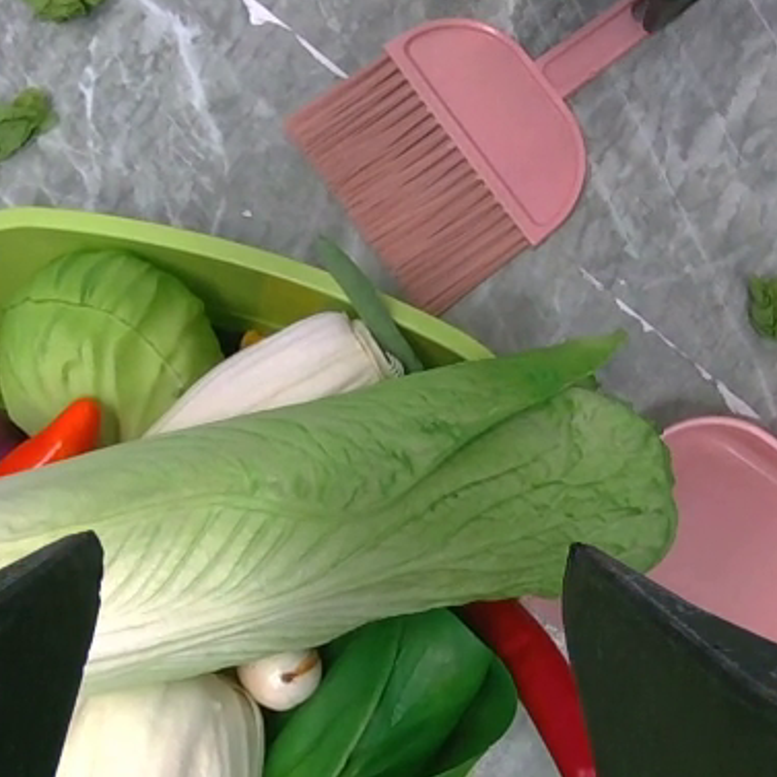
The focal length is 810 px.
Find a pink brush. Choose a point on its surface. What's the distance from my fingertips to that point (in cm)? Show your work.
Where the fingertips would meet: pixel (329, 560), depth ≈ 14.9 cm
Pink brush: pixel (450, 149), depth ≈ 38.8 cm
Ahead = object depth - fingertip depth = 38.8 - 14.9 = 23.9 cm
Right of the fingertips ≈ 4.8 cm
Down from the fingertips ≈ -17.0 cm
Distance = sqrt(ahead^2 + right^2 + down^2) = sqrt(23.9^2 + 4.8^2 + (-17.0)^2) = 29.7 cm
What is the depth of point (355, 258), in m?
0.394
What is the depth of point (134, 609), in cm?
23.2
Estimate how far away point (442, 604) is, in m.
0.260
